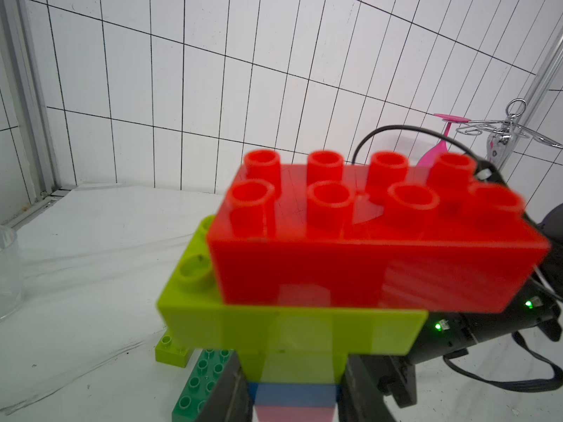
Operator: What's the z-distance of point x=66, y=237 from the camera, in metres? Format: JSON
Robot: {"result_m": 0.358}
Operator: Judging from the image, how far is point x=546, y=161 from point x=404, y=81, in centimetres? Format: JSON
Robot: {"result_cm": 46.4}
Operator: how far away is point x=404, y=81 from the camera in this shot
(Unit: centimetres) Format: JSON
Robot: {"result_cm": 58.2}
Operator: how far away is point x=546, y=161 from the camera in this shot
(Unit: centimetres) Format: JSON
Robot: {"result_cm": 62.2}
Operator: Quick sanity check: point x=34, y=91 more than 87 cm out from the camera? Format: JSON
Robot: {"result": false}
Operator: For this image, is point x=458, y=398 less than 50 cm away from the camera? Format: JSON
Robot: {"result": true}
